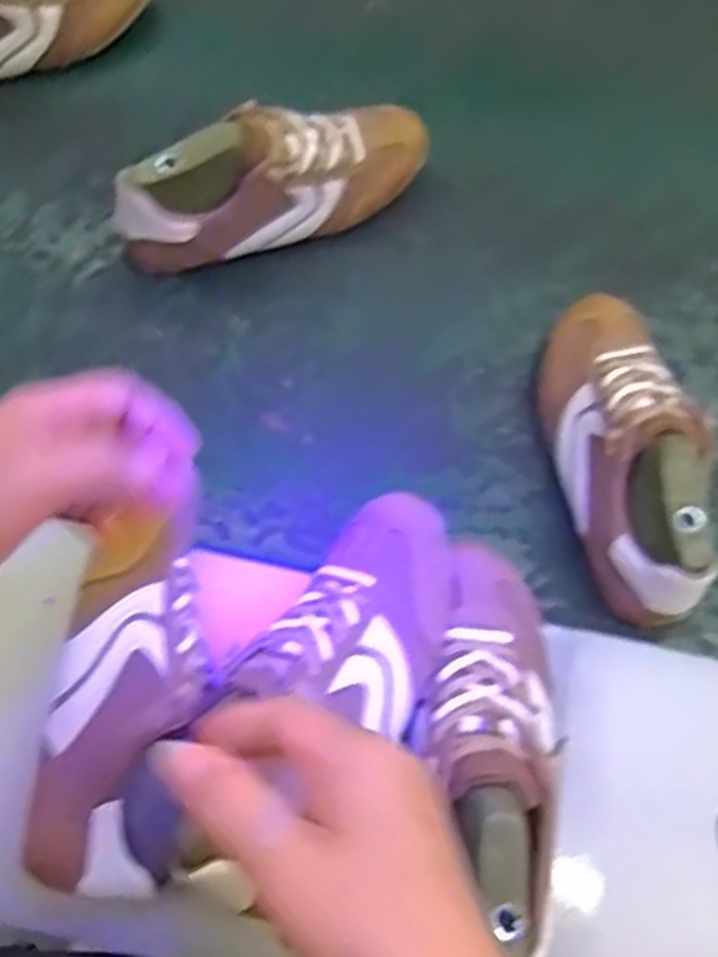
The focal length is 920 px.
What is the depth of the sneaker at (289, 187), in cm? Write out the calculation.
Edges: (113, 213), (428, 134)
True size across the line of sight ≈ 24.7 cm
Size in the image = sqrt((428 - 113)^2 + (213 - 134)^2) = 325 px
Distance = focal length * true size / size in the image = 920 * 24.7 / 325 = 69.9 cm
